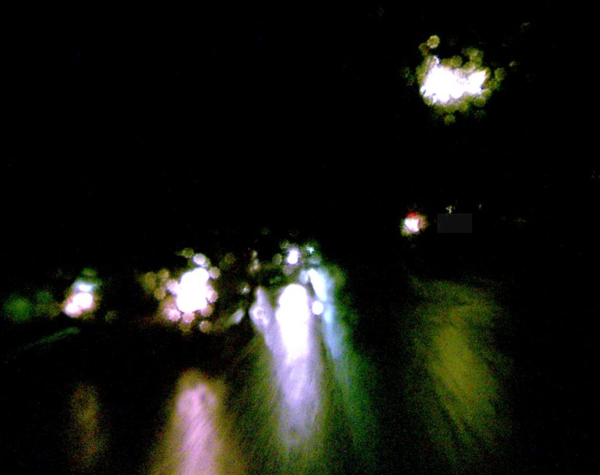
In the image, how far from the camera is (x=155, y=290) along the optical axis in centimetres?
708

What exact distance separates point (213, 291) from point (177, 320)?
0.97 meters

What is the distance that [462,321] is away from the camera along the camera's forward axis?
29.4ft

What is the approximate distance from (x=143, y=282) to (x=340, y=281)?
36.2 feet

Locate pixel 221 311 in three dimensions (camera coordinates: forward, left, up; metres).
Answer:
(8.17, 1.21, -1.15)

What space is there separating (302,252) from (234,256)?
28.0 ft

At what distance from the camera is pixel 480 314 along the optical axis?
9675mm

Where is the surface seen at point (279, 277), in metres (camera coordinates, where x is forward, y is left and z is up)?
(17.23, 0.65, -1.30)

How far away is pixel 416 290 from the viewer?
45.8 feet

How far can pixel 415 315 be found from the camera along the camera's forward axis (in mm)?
10075

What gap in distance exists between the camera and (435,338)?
7768 mm

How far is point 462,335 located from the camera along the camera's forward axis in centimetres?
788

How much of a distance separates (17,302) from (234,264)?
3791 mm

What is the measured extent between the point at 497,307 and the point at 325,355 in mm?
6324

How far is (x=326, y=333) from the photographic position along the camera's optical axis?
859cm

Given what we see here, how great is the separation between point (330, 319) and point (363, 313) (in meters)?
0.81

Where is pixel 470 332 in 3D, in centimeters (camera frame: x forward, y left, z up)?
(796, -267, -150)

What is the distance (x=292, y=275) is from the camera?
17608 millimetres
